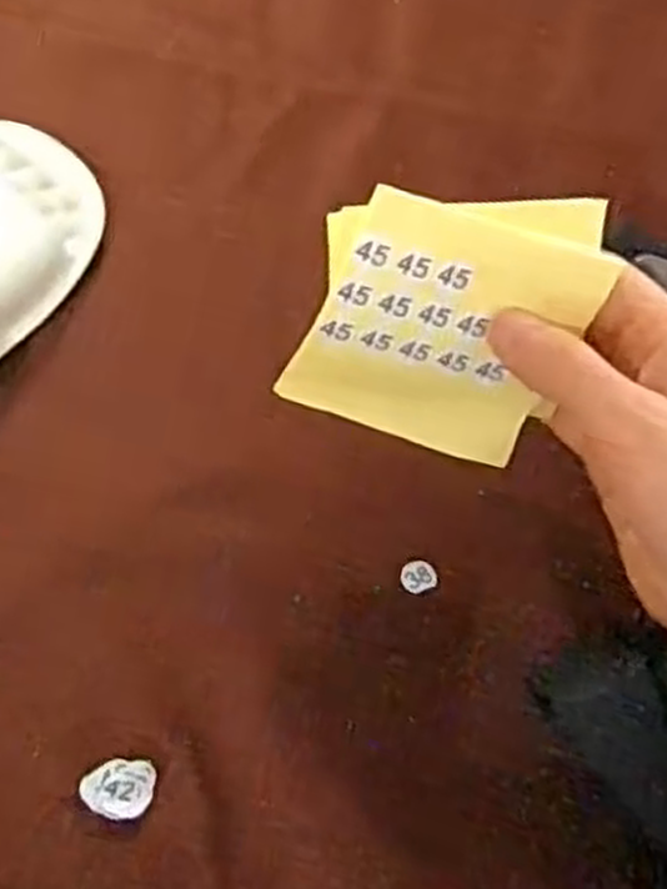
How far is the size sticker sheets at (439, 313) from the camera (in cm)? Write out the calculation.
Edge pixels: (328, 215), (604, 302)
Actual span ≈ 9.5 cm
Span in the image = √((604 - 328)² + (302 - 215)²) = 289 px
Focal length ≈ 1000 px
Distance from the camera = focal length · actual span / span in the image = 1000 · 9.5 / 289 = 32.9 cm
